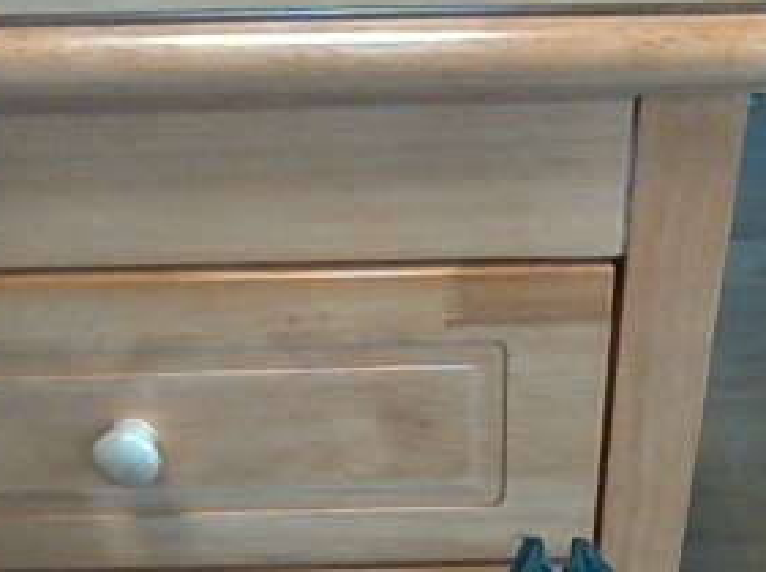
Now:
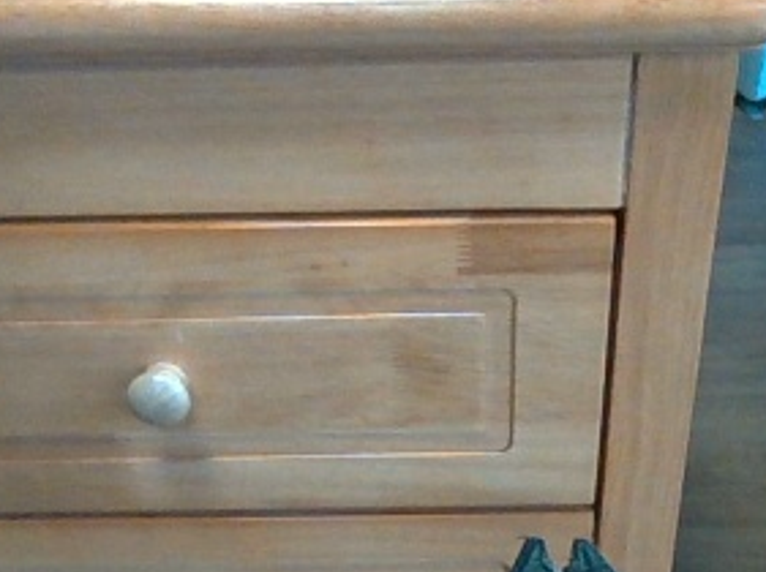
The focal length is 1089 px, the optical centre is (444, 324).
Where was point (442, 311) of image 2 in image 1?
[430, 364]
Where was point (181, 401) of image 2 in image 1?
[150, 460]
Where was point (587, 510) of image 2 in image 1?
hidden
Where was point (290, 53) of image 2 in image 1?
[261, 97]
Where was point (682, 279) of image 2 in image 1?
[686, 328]
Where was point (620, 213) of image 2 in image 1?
[619, 262]
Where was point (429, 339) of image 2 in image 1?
[415, 392]
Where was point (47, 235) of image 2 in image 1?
[3, 288]
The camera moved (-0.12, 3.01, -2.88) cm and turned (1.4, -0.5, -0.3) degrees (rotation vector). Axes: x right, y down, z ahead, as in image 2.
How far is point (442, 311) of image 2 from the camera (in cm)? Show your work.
Match in image 1: (430, 364)
Lens distortion: small
Corrected for the turn = (430, 364) rotated by (-1.4, 0.5, 0.3) degrees = (439, 391)
Shift in y = 391 - 311 = 80 px
Pixels from centre = 391 - 324 = 67 px
Depth = (focal length * move down - pixels from centre * move ahead) / shift = (1089 * 3.01 - 67 * (-2.88)) / 80 = (3277.89 - (-192.96)) / 80 = 3470.85 / 80 = 43.4 cm
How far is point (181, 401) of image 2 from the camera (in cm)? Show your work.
Match in image 1: (150, 460)
Lens distortion: small
Corrected for the turn = (150, 460) rotated by (-1.4, 0.5, 0.3) degrees = (158, 485)
Shift in y = 485 - 401 = 84 px
Pixels from centre = 485 - 324 = 161 px
Depth = (focal length * move down - pixels from centre * move ahead) / shift = (1089 * 3.01 - 161 * (-2.88)) / 84 = (3277.89 - (-463.68)) / 84 = 3741.57 / 84 = 44.5 cm
